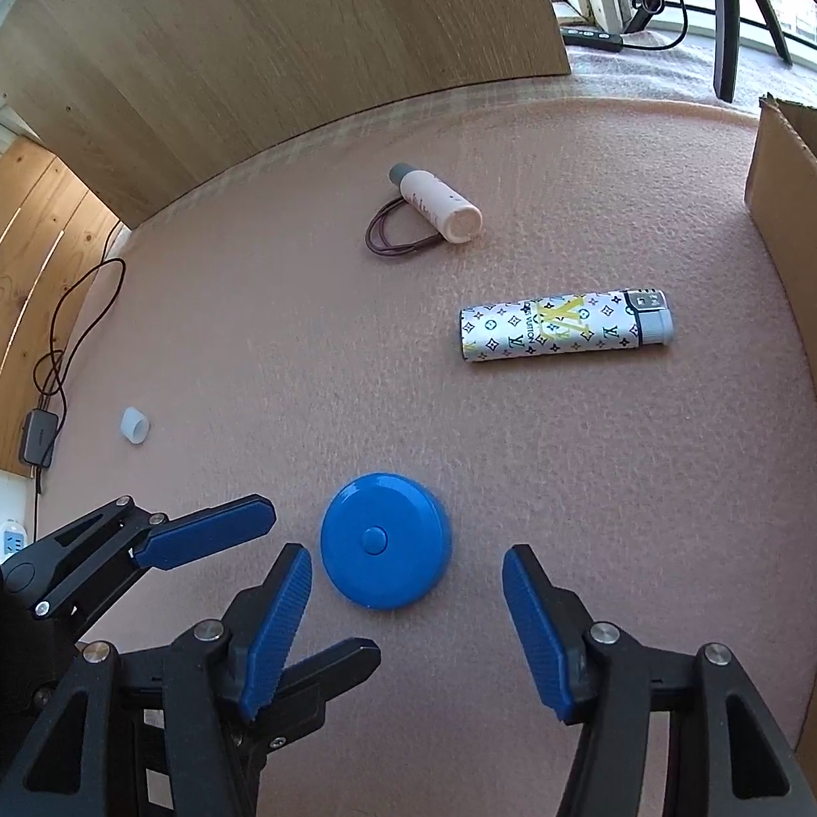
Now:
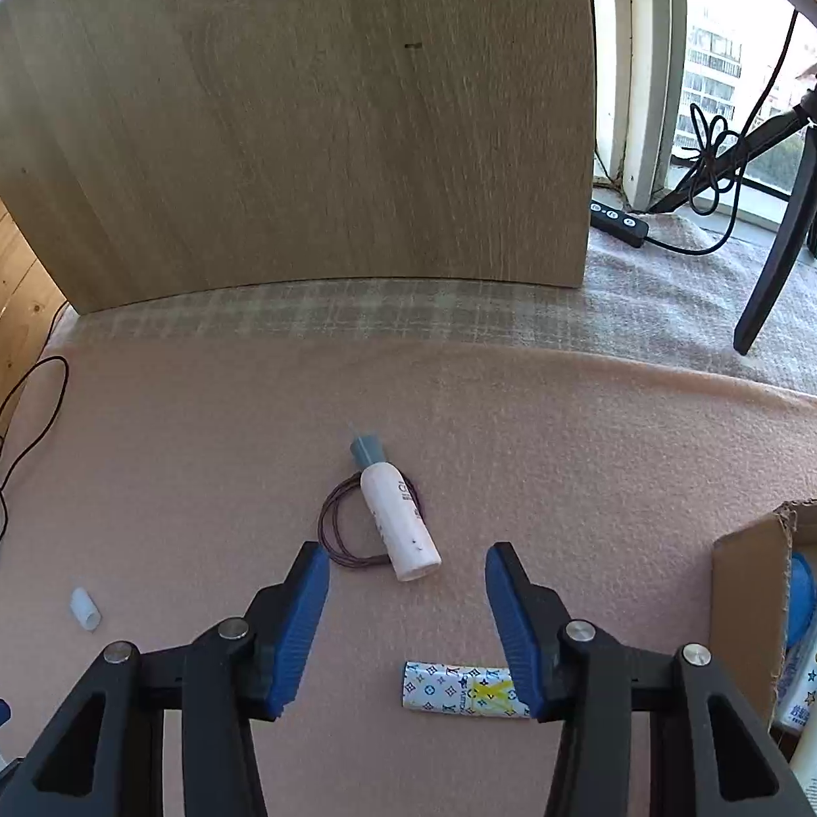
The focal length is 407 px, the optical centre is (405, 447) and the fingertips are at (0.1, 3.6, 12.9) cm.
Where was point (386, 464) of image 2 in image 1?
[422, 171]
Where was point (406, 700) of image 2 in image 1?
[467, 343]
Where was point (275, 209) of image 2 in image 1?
[304, 63]
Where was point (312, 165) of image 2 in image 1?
[329, 22]
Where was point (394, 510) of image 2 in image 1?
[432, 186]
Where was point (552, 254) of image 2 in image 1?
[535, 46]
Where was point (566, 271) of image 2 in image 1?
[551, 57]
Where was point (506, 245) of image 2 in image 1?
[497, 50]
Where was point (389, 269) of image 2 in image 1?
[407, 89]
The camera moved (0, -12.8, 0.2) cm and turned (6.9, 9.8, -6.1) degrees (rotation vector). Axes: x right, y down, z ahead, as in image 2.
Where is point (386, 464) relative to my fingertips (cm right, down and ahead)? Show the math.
Match in image 1: (422, 171)
Lens distortion: too large to triangulate
Depth by eye ≈ 18.8 cm
Right of the camera = (x - centre x) * depth / focal length = (386 - 405) * 18.8 / 407 = -0.9 cm
Down from the camera = (y - centre y) * depth / focal length = (464 - 447) * 18.8 / 407 = 0.8 cm
From the fingertips = (right, down, depth) - fingertips = (-0.9, 0.8, 18.8) - (0.1, 3.6, 12.9) = (-1.0, -2.8, 5.9) cm
Between the fingers? no
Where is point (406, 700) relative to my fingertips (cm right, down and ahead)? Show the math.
Match in image 1: (467, 343)
Lens distortion: too large to triangulate
Depth by eye ≈ 15.0 cm
Right of the camera ≈ 0.1 cm
Down from the camera ≈ 10.8 cm
From the fingertips = (right, down, depth) - fingertips = (0.1, 10.8, 15.0) - (0.1, 3.6, 12.9) = (0.0, 7.2, 2.1) cm
Between the fingers? no
